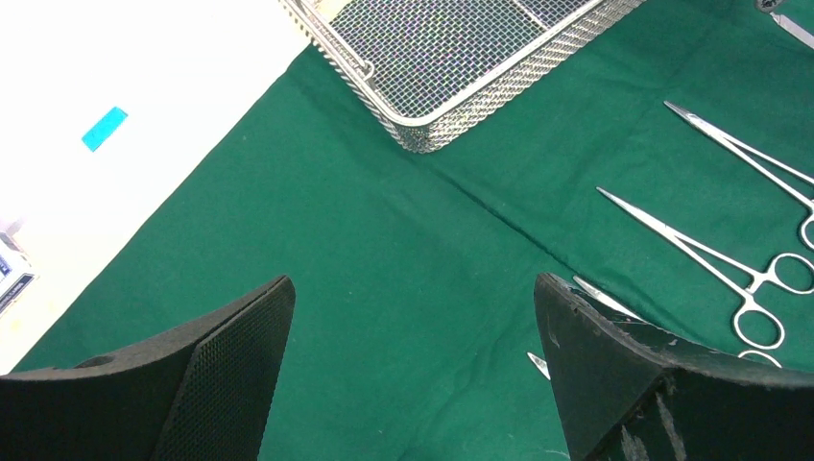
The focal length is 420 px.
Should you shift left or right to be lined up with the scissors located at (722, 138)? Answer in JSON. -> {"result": "right"}
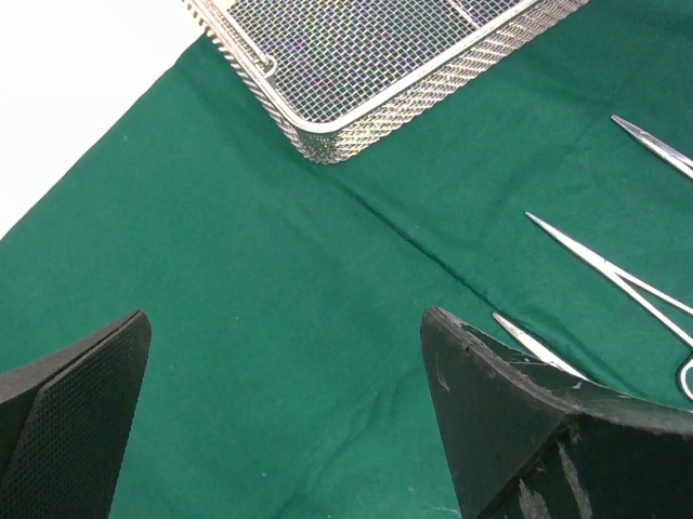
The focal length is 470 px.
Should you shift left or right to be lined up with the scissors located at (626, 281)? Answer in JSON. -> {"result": "right"}
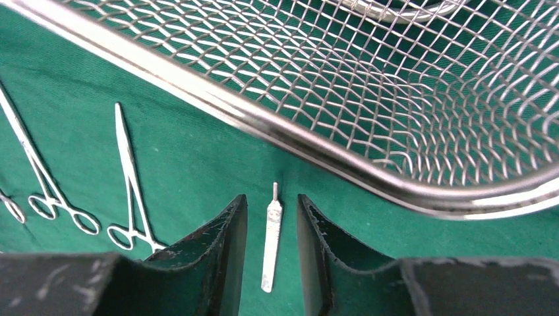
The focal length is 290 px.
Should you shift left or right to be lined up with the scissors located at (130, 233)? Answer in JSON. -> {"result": "left"}
